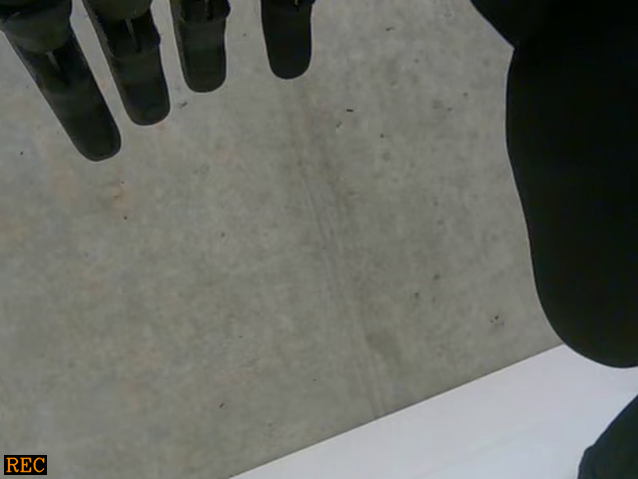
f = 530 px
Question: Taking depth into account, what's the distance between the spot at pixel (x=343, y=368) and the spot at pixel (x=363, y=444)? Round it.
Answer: 11 cm

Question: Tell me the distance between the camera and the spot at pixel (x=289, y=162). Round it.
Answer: 71 cm

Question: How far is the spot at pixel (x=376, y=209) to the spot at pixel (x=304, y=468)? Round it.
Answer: 36 cm

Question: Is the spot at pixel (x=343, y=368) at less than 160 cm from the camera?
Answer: yes

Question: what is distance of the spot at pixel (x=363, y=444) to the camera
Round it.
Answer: 70 cm

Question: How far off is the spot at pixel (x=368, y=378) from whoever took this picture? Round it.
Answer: 75 cm

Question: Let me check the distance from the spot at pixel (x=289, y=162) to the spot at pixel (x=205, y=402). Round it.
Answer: 34 cm

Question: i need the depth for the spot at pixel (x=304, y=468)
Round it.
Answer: 68 cm

